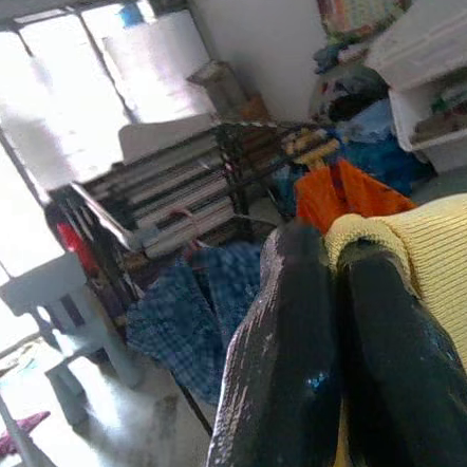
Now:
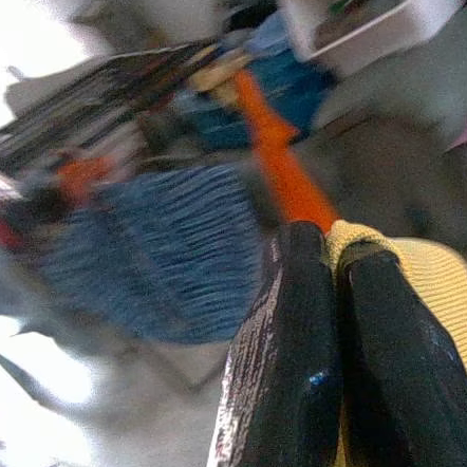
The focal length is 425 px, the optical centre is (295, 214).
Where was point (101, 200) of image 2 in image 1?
[194, 259]
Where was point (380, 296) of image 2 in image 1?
on the gripper
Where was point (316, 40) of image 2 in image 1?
[416, 135]
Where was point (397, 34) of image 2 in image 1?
out of view
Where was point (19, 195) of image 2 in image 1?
[127, 243]
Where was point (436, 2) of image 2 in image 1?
out of view
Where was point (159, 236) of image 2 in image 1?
[239, 303]
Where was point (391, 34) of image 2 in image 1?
out of view
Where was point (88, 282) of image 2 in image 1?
[163, 333]
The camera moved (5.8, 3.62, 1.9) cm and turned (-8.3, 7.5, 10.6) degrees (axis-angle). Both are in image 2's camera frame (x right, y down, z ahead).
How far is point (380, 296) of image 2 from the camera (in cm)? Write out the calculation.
In image 1: it moves with the camera, so can't triangulate
Depth by eye ≈ 6.8 cm
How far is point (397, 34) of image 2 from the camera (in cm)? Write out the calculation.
In image 1: out of view, so can't triangulate
Depth by eye ≈ 102.7 cm
